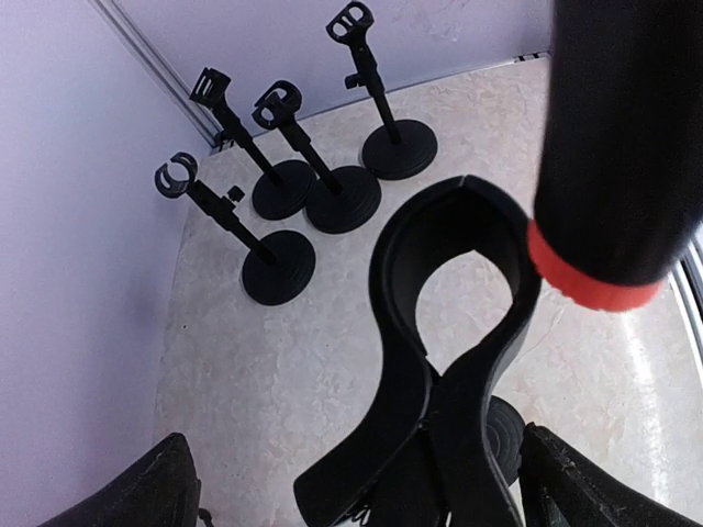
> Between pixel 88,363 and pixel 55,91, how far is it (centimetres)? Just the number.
39
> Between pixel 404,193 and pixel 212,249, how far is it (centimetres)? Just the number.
32
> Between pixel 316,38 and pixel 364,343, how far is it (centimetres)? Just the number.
54
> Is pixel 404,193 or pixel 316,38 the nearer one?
pixel 404,193
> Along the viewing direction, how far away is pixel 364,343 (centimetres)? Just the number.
44
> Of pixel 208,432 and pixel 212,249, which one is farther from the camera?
pixel 212,249
